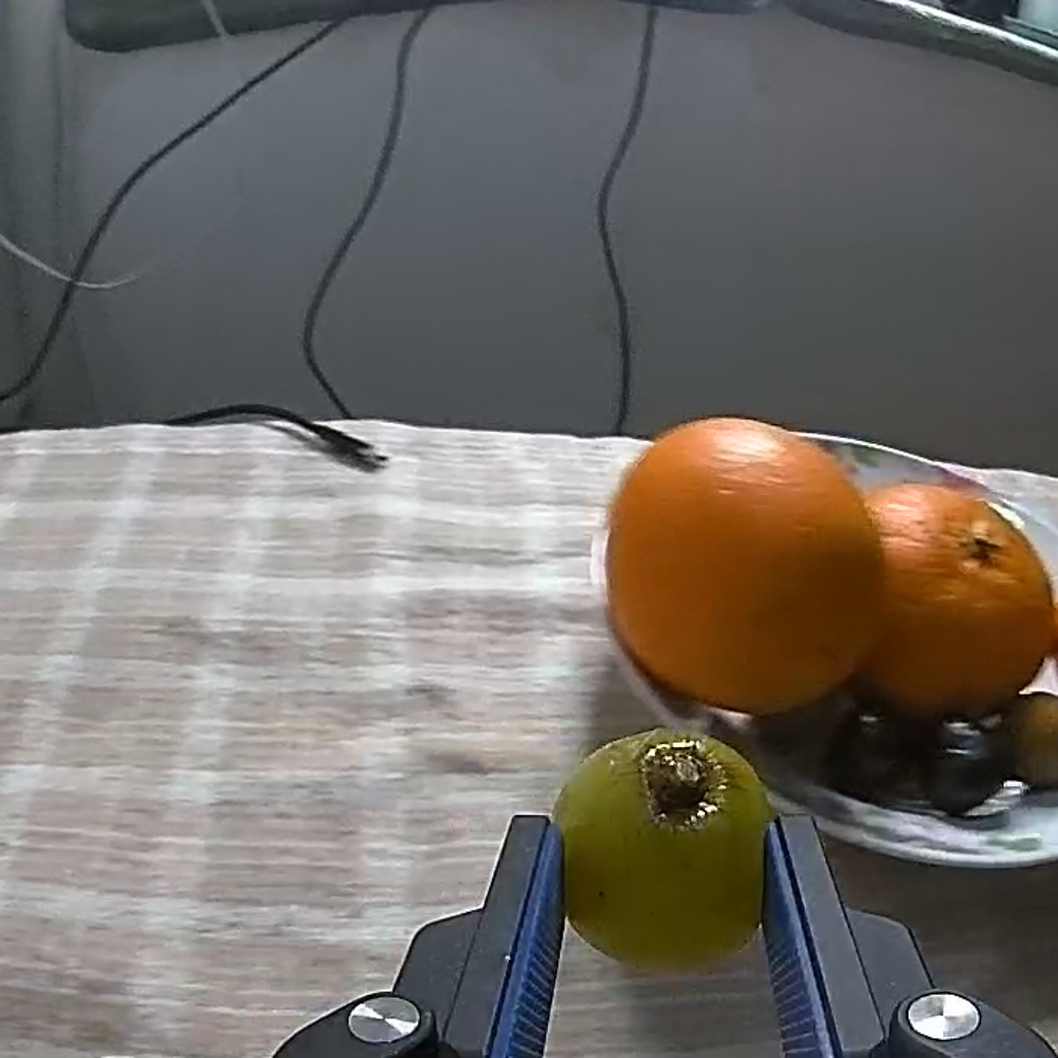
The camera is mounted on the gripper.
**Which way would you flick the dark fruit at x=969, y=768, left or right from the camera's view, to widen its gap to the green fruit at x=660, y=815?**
right

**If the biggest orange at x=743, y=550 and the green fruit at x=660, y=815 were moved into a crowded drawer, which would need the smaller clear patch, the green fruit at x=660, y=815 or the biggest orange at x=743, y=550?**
the green fruit

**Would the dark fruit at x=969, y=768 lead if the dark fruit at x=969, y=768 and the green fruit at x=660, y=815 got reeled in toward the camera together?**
no

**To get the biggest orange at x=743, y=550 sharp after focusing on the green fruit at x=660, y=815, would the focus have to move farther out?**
yes

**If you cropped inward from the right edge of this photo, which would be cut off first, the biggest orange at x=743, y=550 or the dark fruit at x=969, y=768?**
the dark fruit

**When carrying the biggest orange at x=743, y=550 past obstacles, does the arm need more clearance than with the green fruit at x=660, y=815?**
yes

